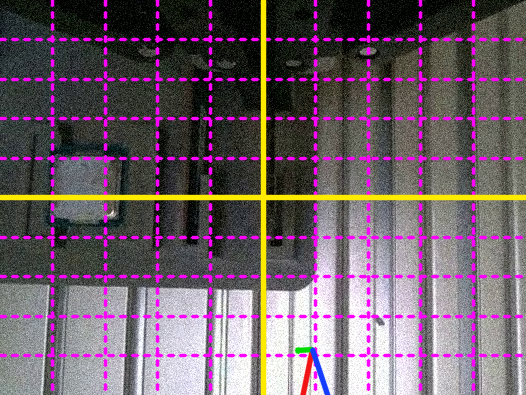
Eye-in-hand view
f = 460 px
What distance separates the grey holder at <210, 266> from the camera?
21.2 cm
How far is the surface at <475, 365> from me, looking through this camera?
20.1 cm
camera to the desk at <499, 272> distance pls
20.5 cm
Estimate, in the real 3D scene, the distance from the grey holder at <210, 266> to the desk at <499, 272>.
13.5 cm
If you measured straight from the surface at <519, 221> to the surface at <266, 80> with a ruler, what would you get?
14.5 cm
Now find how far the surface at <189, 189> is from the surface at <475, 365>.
15.4 cm
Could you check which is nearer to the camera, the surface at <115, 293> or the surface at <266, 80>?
the surface at <266, 80>
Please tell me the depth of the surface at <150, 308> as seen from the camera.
22.2 cm
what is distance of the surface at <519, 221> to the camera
20.7 cm
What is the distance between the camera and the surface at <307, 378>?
21.0 cm
